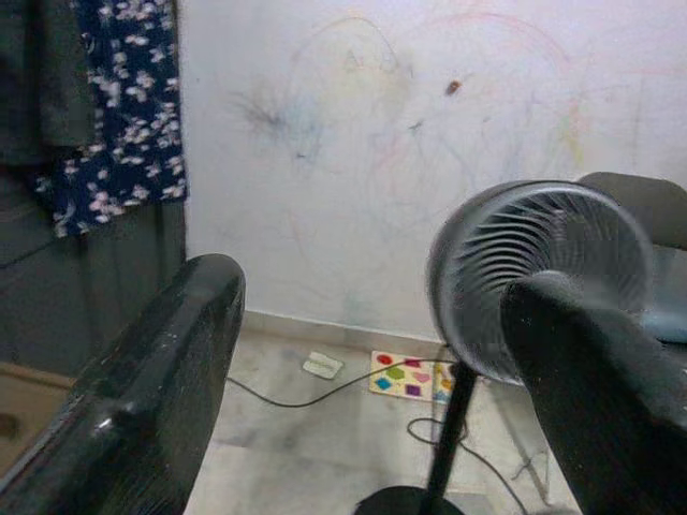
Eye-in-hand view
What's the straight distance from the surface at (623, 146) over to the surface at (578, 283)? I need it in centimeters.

80.2

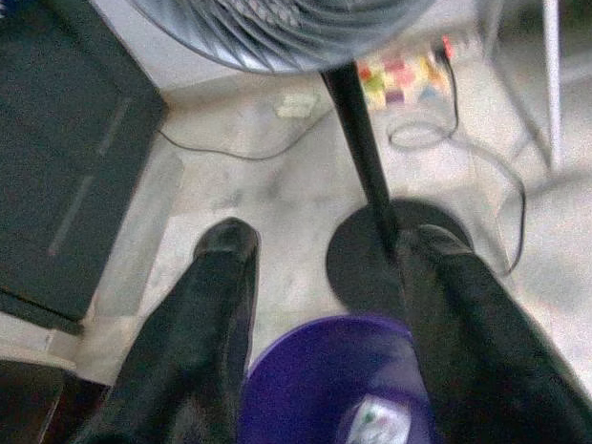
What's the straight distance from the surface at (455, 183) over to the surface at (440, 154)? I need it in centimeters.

8.5

